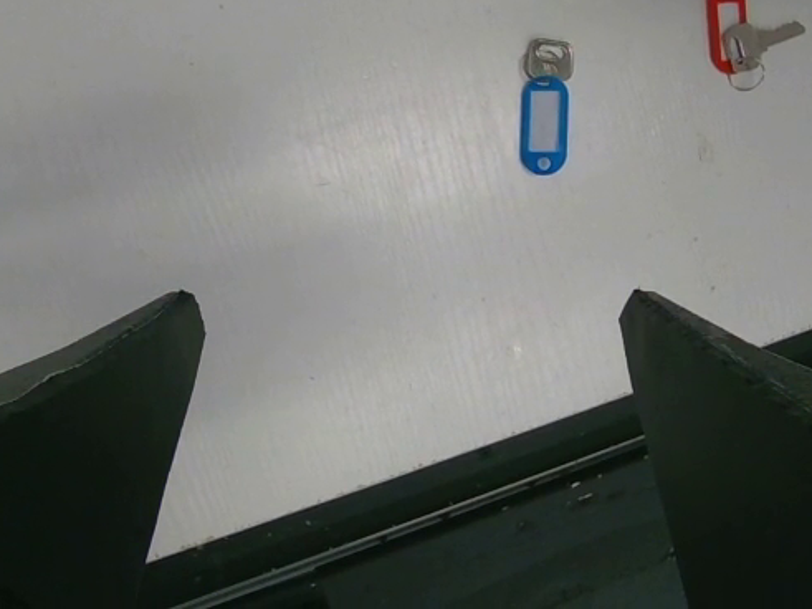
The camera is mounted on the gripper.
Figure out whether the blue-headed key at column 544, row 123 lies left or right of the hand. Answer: right
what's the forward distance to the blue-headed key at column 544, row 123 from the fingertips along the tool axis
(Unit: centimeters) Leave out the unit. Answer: 18.5
